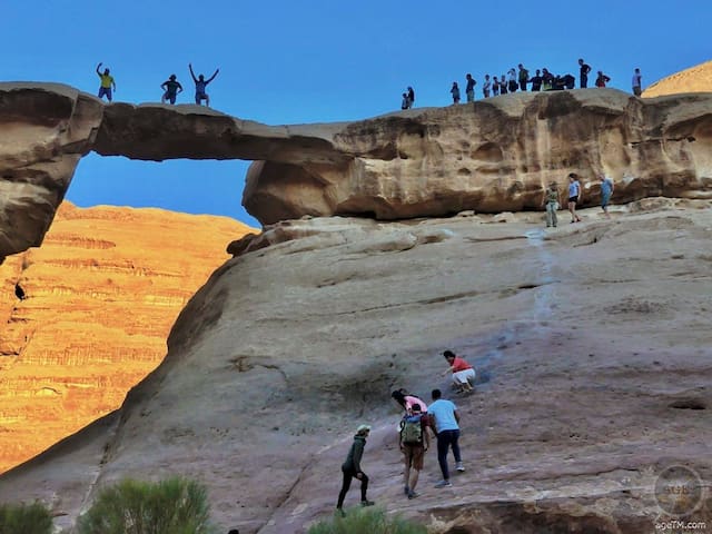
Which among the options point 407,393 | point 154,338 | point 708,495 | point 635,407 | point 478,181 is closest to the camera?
point 708,495

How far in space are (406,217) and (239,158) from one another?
521cm

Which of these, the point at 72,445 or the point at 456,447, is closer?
the point at 456,447

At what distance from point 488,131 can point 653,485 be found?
16.9 metres

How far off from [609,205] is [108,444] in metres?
14.7

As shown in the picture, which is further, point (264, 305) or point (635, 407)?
point (264, 305)

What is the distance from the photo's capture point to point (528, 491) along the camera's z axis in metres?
10.8

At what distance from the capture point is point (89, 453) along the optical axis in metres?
17.9

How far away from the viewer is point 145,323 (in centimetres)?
5109

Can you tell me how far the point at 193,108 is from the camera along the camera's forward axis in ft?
83.5

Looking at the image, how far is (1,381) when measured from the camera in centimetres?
4531

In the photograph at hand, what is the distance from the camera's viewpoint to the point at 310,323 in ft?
63.5

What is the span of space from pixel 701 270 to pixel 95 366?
118ft

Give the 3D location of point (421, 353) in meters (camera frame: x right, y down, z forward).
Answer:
(1.17, 1.56, 16.61)

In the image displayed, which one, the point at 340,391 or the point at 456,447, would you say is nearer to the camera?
the point at 456,447

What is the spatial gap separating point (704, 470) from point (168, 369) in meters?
13.3

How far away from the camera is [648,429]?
39.4ft

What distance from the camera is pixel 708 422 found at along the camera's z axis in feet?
39.4

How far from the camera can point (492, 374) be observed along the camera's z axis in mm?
14625

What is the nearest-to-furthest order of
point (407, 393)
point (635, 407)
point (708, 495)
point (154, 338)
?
1. point (708, 495)
2. point (635, 407)
3. point (407, 393)
4. point (154, 338)

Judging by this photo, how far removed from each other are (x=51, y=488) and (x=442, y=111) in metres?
15.5

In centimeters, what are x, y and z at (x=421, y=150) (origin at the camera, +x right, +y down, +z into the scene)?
(188, -337, 2666)

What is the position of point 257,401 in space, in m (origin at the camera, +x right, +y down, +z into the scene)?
(-1.77, 2.41, 16.56)
